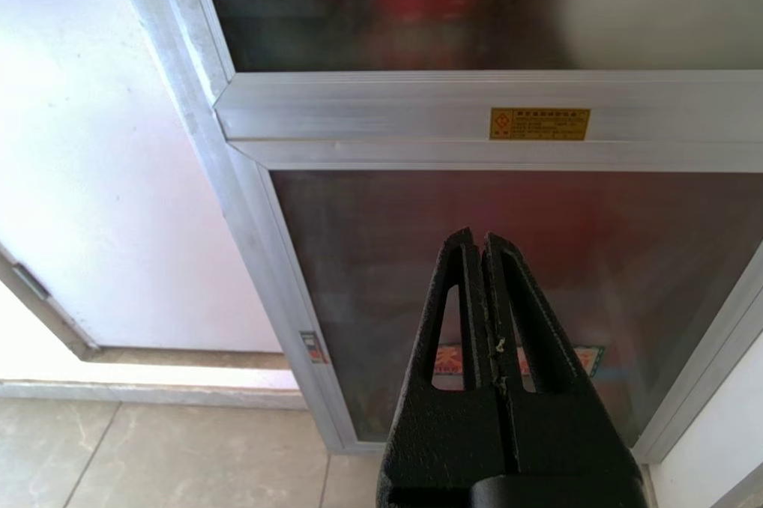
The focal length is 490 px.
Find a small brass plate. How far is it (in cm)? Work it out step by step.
Position in the image: (540, 124)
Edge pixels: (489, 124), (588, 124)
Apparent size = 588 − 489 = 99 px
True size ≈ 8.8 cm
Distance = focal length × true size / apparent size = 490 × 8.8 / 99 = 43.6 cm
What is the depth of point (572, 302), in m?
0.62
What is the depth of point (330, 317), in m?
0.68
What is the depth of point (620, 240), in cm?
53.3
